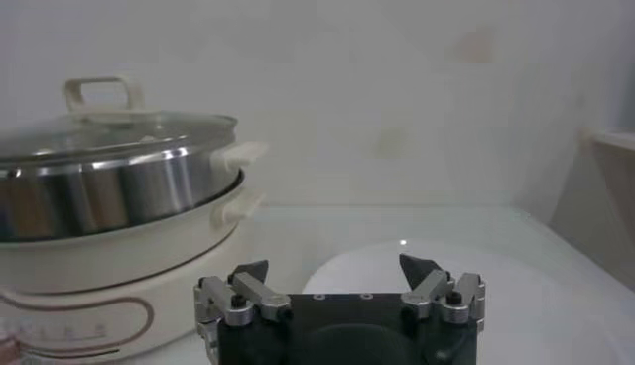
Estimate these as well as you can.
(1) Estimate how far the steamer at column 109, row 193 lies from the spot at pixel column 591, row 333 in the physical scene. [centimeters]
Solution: About 48.7 cm, straight-line.
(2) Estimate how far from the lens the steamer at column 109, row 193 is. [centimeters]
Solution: Roughly 27.8 cm from the viewpoint.
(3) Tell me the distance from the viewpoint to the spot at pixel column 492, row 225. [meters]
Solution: About 0.620 m from the camera.
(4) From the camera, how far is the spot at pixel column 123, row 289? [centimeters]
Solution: Looks like 31.0 cm.
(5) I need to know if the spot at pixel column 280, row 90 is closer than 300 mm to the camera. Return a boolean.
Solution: False
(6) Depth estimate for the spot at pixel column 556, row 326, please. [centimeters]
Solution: 35.3 cm.
